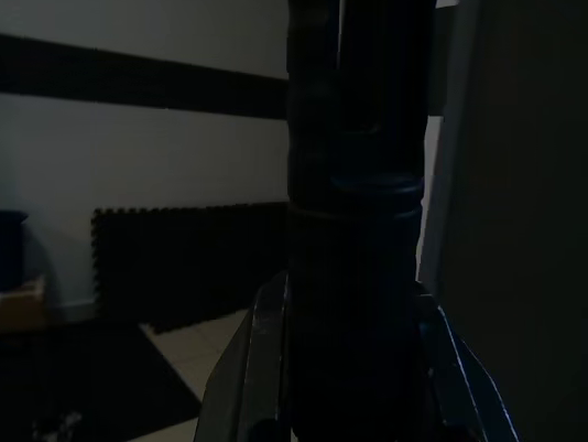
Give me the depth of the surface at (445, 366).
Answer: The camera is 68 mm from the surface at (445, 366).
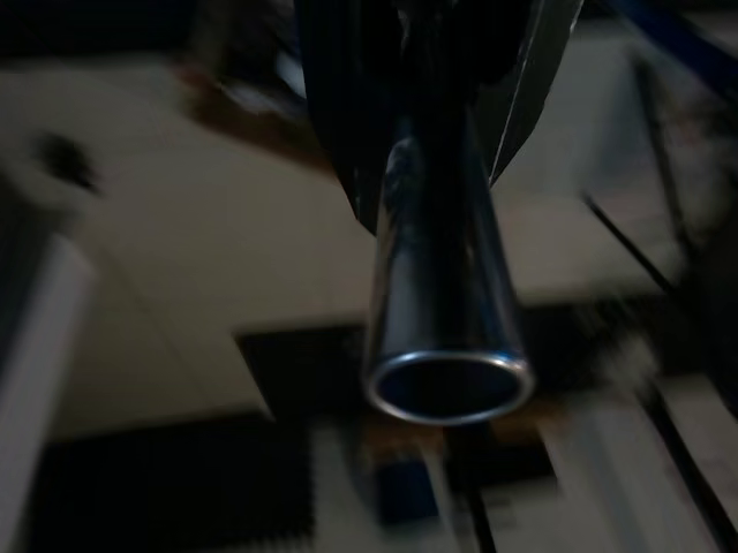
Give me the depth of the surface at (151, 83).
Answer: The camera is 824 mm from the surface at (151, 83).
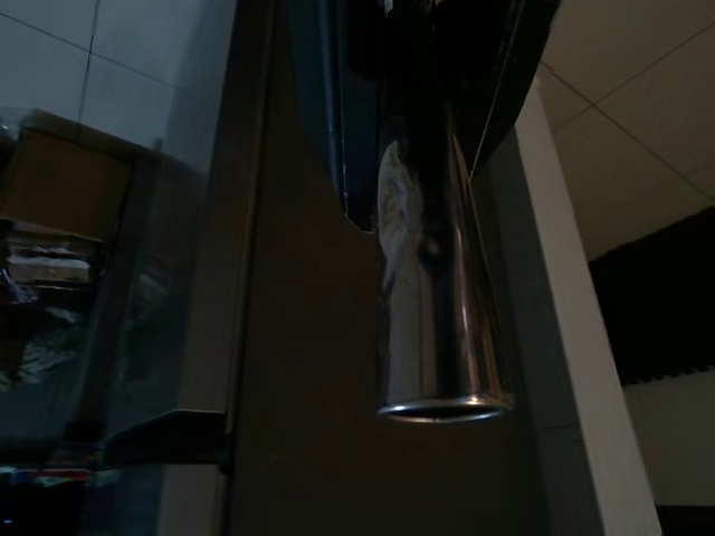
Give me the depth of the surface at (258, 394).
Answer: The camera is 428 mm from the surface at (258, 394).
